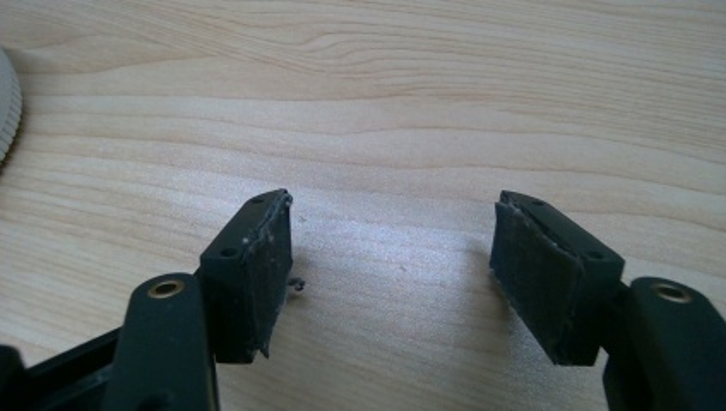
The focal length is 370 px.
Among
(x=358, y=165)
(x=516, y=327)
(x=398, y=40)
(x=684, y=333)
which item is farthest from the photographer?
(x=398, y=40)

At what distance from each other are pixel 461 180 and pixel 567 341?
6.4 centimetres

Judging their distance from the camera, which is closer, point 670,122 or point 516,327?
point 516,327

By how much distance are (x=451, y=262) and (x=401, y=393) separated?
3.7cm

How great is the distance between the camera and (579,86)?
143 millimetres

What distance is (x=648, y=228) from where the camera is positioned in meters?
0.113

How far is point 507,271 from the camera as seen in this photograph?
3.40 inches

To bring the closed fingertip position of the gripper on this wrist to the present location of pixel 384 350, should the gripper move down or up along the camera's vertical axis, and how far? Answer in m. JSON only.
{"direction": "down", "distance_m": 0.031}

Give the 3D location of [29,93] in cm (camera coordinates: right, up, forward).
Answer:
(-12.4, 4.2, 13.8)

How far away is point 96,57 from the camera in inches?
5.83

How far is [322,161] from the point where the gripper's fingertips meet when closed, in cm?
3.2

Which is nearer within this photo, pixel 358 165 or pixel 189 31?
pixel 358 165

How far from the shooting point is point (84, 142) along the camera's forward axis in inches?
5.00

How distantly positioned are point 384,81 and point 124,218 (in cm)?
10.1

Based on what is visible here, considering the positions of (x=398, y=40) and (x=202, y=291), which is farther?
(x=398, y=40)

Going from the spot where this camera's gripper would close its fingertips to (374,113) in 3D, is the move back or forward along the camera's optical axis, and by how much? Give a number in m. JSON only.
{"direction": "forward", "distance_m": 0.022}

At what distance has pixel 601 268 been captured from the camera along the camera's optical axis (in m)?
0.060

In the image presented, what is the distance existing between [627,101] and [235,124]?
14.5cm

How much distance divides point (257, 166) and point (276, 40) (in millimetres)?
64

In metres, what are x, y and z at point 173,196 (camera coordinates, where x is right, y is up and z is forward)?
(-0.059, 0.003, 0.117)

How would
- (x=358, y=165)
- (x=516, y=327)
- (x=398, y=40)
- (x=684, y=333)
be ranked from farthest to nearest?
(x=398, y=40)
(x=358, y=165)
(x=516, y=327)
(x=684, y=333)

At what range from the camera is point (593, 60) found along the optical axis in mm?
150

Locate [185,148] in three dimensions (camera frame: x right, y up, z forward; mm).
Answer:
(-60, 19, 126)

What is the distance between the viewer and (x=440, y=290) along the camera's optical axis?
4.06 inches

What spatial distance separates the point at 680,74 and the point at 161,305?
19.4cm

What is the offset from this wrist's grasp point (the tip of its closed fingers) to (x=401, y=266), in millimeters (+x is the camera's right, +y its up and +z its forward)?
(2, -11, -6)

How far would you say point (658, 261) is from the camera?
0.355 feet
